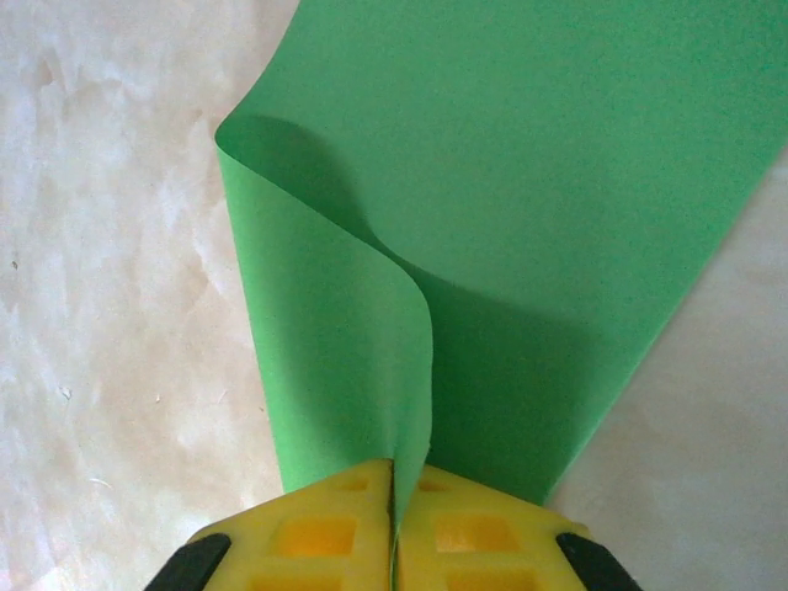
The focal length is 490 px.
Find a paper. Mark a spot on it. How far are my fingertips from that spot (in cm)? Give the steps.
Where the fingertips would meet: at (397, 483), depth ≈ 9.3 cm
Paper: at (517, 185), depth ≈ 8.3 cm
Ahead = object depth - fingertip depth = 8.3 - 9.3 = -1.0 cm
Right of the fingertips ≈ 2.1 cm
Down from the fingertips ≈ -5.5 cm
Total distance = √(ahead² + right² + down²) = √((-1.0)² + 2.1² + (-5.5)²) = 6.0 cm
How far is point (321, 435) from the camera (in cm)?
10.2
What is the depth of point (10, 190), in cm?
17.9
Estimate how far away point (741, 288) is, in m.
0.068
